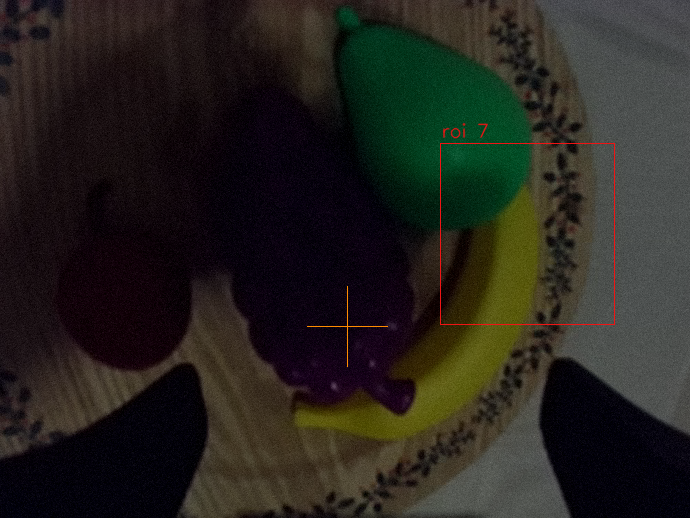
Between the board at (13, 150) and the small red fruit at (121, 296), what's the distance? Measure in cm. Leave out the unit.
6.5

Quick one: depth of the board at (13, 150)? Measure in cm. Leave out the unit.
15.3

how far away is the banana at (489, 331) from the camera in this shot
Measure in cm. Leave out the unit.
20.6

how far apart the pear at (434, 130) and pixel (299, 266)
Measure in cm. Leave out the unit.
5.7

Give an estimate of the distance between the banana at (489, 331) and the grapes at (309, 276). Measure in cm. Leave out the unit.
8.4

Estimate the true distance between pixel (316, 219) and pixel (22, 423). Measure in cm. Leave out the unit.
14.4

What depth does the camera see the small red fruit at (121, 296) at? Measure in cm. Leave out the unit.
15.3

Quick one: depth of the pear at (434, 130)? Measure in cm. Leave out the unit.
15.1

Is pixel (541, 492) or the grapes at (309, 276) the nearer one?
grapes at (309, 276)

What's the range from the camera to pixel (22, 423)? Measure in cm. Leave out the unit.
17.9

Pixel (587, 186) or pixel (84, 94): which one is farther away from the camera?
pixel (587, 186)

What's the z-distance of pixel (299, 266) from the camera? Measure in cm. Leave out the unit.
16.2

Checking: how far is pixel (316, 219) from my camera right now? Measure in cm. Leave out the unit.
16.2

